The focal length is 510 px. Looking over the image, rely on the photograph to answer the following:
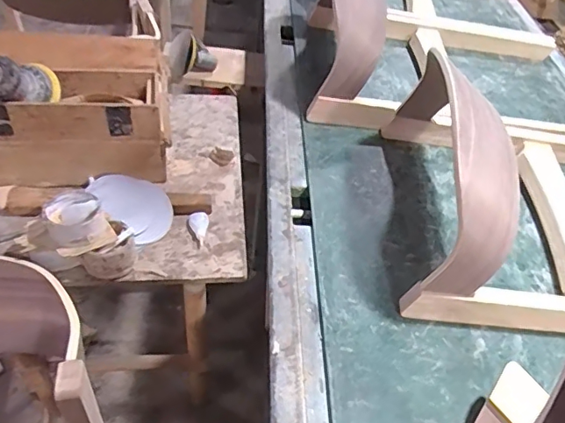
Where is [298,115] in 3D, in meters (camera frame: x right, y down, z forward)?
(0.039, -0.220, 1.184)

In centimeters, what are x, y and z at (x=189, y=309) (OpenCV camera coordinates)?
(-18.5, 19.6, 100.4)

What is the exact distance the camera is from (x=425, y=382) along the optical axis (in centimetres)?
71.4

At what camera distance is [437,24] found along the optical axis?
1.51 m

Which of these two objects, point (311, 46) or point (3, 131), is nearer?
point (3, 131)

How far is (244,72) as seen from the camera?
1.57 m

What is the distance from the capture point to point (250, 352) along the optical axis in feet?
4.61

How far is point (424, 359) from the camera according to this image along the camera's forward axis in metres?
0.74

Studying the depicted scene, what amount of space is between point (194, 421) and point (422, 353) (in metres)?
0.76

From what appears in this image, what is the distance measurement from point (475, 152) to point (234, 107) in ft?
2.04

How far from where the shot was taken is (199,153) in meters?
1.07

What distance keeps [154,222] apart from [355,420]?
478mm

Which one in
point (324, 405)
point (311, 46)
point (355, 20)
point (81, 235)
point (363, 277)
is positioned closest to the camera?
point (324, 405)

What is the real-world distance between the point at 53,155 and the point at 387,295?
617 millimetres

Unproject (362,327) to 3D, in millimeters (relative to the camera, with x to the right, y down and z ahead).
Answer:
(125, 182, 770)

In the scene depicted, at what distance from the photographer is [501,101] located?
1.34m

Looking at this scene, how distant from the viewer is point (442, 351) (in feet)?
2.48

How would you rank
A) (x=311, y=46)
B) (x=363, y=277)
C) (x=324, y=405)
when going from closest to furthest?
1. (x=324, y=405)
2. (x=363, y=277)
3. (x=311, y=46)

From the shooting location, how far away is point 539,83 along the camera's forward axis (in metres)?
1.42

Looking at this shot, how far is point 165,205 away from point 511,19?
139.8 centimetres

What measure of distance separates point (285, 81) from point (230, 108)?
199mm

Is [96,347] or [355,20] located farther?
[96,347]
